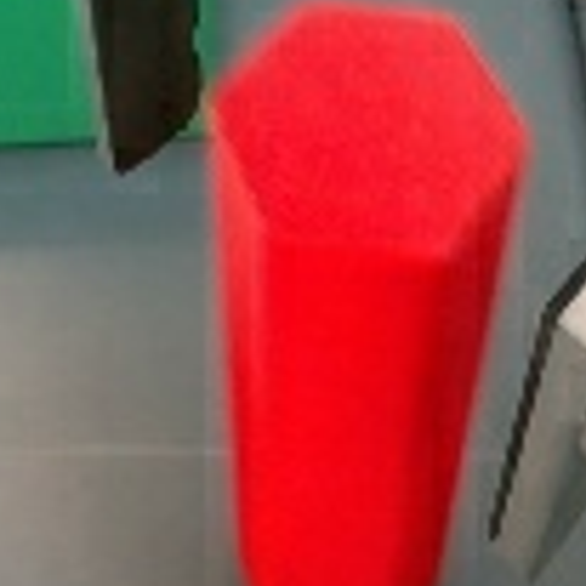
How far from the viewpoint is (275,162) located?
0.139m

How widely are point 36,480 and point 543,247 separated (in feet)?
0.511

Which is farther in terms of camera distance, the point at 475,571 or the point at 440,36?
the point at 475,571

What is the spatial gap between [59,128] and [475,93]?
0.179 metres

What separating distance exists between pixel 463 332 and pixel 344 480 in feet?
0.101

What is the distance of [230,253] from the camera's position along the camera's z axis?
15.1 cm

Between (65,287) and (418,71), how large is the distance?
0.145 metres

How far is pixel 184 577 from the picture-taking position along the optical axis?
0.213 metres

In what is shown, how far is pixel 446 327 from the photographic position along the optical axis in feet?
0.456

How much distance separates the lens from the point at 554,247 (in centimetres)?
27.2

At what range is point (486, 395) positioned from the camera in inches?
9.54

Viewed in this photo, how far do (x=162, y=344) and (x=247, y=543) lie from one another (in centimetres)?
7.1

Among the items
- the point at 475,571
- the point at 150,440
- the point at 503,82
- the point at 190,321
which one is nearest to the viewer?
the point at 475,571

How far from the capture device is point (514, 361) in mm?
249

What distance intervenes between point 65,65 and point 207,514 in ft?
0.394

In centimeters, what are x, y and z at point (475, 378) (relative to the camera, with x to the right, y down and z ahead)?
(3.4, 1.2, 16.7)

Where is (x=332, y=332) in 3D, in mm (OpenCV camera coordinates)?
(6, 5, 139)

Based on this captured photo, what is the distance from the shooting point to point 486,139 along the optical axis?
0.141m

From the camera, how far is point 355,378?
0.144m

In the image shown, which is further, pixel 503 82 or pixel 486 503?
pixel 503 82

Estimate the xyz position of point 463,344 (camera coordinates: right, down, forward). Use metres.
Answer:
(0.028, 0.007, 0.149)

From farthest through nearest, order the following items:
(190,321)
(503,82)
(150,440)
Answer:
(503,82), (190,321), (150,440)

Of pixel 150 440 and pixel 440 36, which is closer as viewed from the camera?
pixel 440 36
